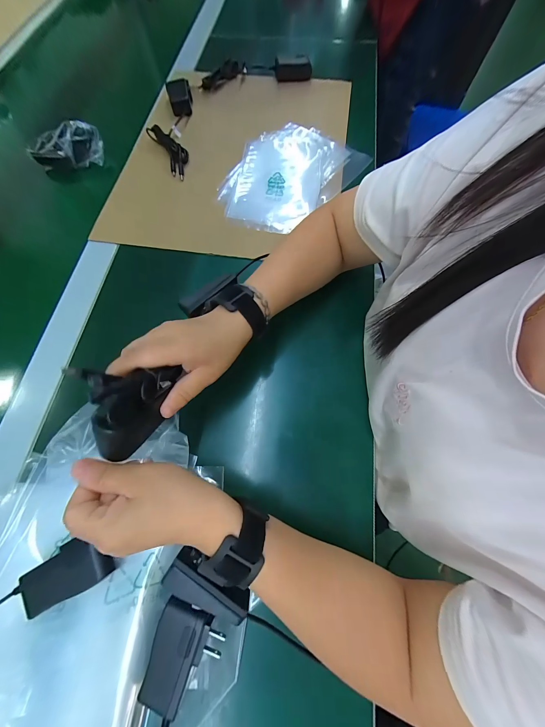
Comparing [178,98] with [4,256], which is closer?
[178,98]

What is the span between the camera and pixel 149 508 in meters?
0.186

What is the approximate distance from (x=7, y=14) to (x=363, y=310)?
151.4cm

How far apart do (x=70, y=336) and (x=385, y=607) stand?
54.9 centimetres

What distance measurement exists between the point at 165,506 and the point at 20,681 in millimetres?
223

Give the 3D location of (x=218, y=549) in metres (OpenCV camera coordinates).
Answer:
(-0.039, 0.135, 0.191)

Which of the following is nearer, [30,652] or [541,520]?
[541,520]

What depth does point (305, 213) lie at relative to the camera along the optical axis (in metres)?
0.416

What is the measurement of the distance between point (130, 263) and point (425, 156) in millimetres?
428

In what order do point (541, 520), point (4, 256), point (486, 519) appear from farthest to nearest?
1. point (4, 256)
2. point (486, 519)
3. point (541, 520)

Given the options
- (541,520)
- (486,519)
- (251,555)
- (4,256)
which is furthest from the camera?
(4,256)

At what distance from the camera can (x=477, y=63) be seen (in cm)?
99.4

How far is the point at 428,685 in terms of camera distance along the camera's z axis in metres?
0.183

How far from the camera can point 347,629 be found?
194mm

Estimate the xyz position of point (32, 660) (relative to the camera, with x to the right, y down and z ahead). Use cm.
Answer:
(-21.2, 26.2, 23.1)

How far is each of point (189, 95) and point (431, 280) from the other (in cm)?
63.9

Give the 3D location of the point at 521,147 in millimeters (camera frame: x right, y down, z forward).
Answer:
(134, -116, 141)

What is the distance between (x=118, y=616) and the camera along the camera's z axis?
0.797 feet

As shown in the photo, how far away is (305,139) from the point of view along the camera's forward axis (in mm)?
490

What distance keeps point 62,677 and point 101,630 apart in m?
0.041

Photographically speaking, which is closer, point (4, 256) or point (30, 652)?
point (30, 652)

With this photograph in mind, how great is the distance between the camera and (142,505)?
186mm

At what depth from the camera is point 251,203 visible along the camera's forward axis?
43.6 cm
